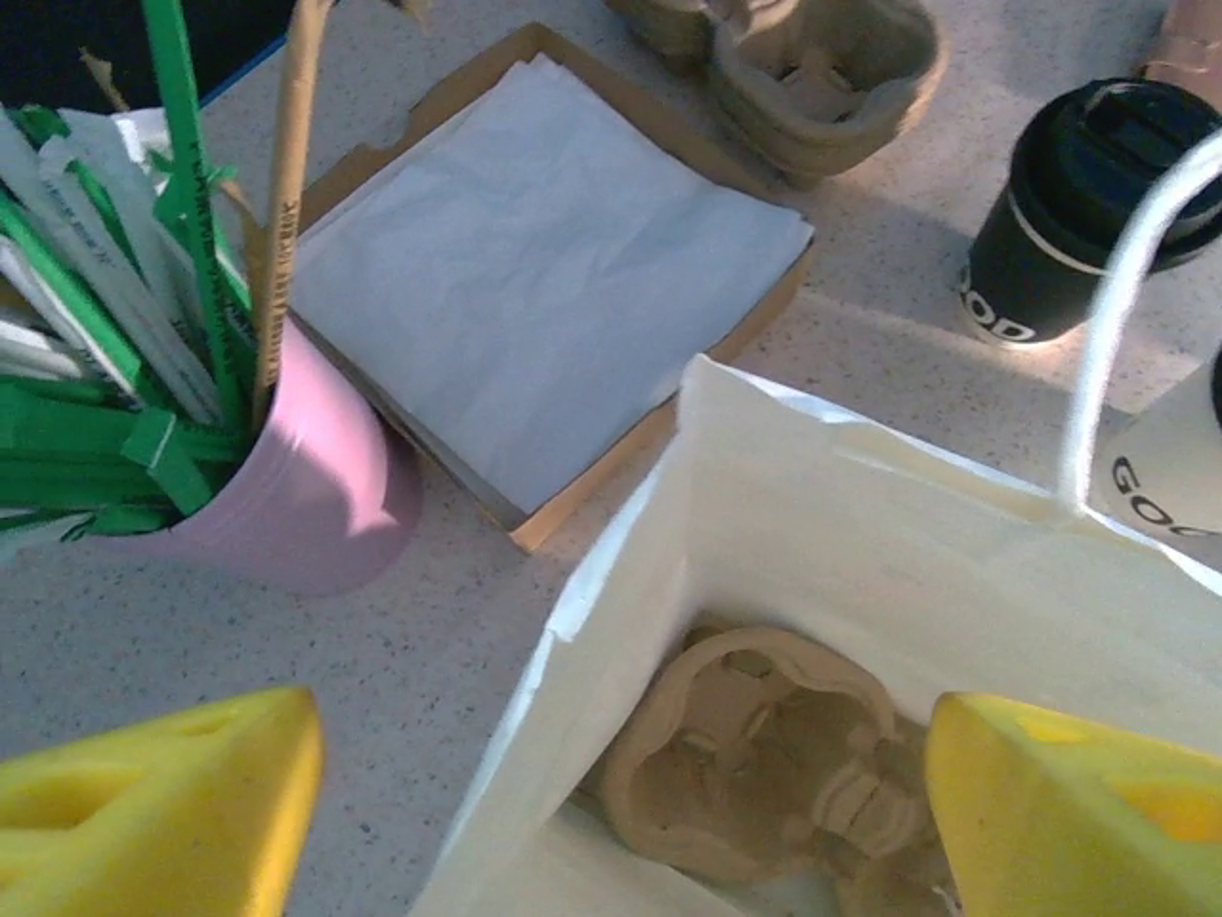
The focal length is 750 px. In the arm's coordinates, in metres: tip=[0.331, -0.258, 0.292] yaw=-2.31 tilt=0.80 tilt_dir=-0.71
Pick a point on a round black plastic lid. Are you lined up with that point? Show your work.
Round black plastic lid: pixel (1100, 142)
Going straight down, the gripper lands at: (639, 719)
Gap right in the image ≈ 0.187 m
Gap up in the image ≈ 0.219 m
Image right, in the arm's axes = (cos(yaw), sin(yaw)) = (cos(-2.31), sin(-2.31)) = (-0.674, -0.739)
Image up, in the arm's axes = (-sin(yaw), cos(yaw)) = (0.739, -0.674)
Move = gap right · image right + gap up · image up = 0.187 · (-0.674, -0.739) + 0.219 · (0.739, -0.674) = (0.036, -0.286) m
Goal = tip + move = (0.331, -0.258) + (0.036, -0.286) = (0.367, -0.544) m
Length of the move = √(0.036² + (-0.286)²) = 0.288 m
Lined up (within 0.02 m)? 0.288 ≥ 0.02, so no
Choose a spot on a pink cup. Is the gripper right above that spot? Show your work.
Pink cup: pixel (319, 511)
Going straight down, the gripper lands at: (639, 719)
Gap right in the image ≈ -0.128 m
Gap up in the image ≈ 0.078 m
Image right, in the arm's axes = (cos(yaw), sin(yaw)) = (cos(-2.31), sin(-2.31)) = (-0.674, -0.739)
Image up, in the arm's axes = (-sin(yaw), cos(yaw)) = (0.739, -0.674)
Move = gap right · image right + gap up · image up = -0.128 · (-0.674, -0.739) + 0.078 · (0.739, -0.674) = (0.144, 0.042) m
Goal = tip + move = (0.331, -0.258) + (0.144, 0.042) = (0.475, -0.216) m
Length of the move = √(0.144² + 0.042²) = 0.150 m
Lined up (within 0.02 m)? 0.150 ≥ 0.02, so no
